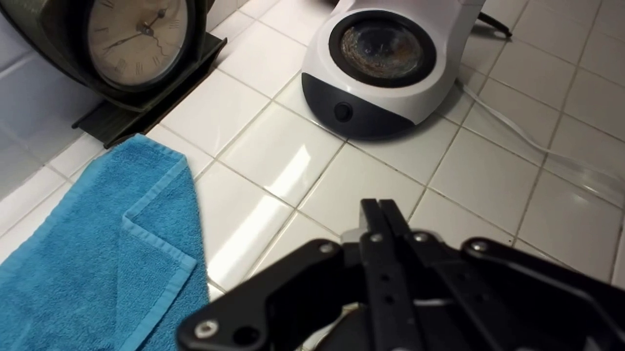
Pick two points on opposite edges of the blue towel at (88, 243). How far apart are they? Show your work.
Real size: about 17.7 cm
Opposite edges: (24, 243), (201, 243)
Size in the image = 201 - 24 = 177 px
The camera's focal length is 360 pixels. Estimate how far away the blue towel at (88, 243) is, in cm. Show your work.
Distance = focal length * real size / size in the image = 360 * 17.7 / 177 = 36.0 cm
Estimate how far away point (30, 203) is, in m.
0.383
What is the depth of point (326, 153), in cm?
43.9
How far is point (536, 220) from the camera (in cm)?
41.5
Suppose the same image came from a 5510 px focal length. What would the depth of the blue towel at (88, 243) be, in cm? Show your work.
Distance = focal length * real size / size in the image = 5510 * 17.7 / 177 = 551.0 cm
